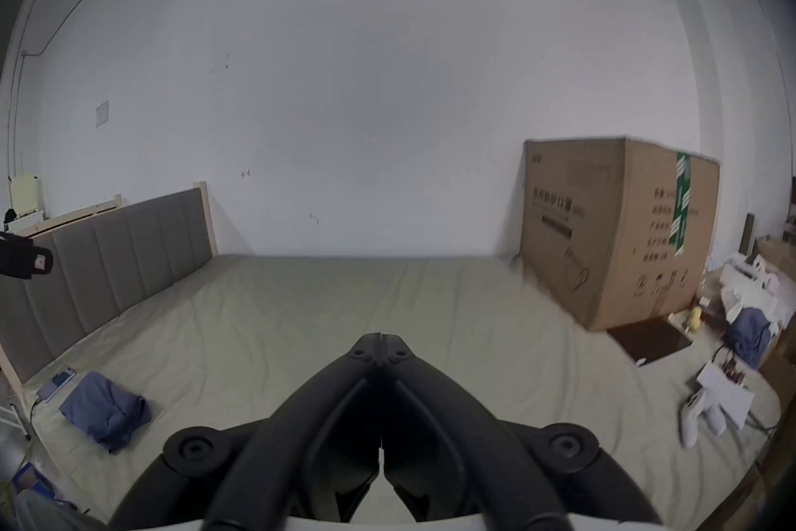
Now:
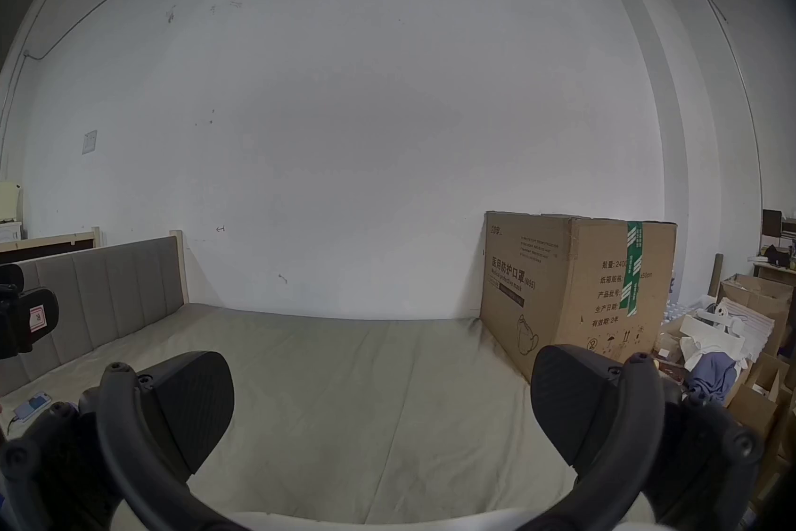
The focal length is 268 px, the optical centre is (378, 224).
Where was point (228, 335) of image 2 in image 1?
[260, 281]
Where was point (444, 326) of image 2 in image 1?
[484, 262]
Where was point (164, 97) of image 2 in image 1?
[174, 53]
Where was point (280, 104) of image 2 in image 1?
[299, 40]
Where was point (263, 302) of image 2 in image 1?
[294, 246]
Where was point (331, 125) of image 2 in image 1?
[355, 56]
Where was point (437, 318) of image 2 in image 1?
[476, 254]
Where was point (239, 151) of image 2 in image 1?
[259, 92]
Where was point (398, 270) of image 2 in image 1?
[435, 204]
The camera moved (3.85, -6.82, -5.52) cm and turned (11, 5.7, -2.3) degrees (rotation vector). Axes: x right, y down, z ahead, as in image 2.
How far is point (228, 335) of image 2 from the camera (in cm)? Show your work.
Same point in image 1: (260, 281)
Lens distortion: too large to triangulate
Depth by eye ≈ 89.7 cm
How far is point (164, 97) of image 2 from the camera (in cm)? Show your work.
Same point in image 1: (174, 53)
Lens distortion: too large to triangulate
Depth by eye ≈ 113.0 cm
